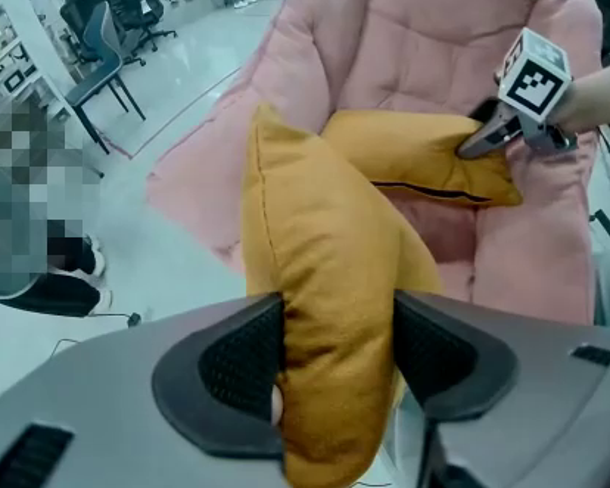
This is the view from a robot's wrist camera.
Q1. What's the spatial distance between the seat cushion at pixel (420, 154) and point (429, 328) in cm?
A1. Roughly 30.7cm.

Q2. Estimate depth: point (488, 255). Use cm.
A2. Roughly 28.3cm.

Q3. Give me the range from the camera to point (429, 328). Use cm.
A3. Roughly 6.9cm.

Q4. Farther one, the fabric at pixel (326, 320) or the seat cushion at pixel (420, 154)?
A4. The seat cushion.

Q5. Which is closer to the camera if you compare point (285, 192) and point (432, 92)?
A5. Point (285, 192).

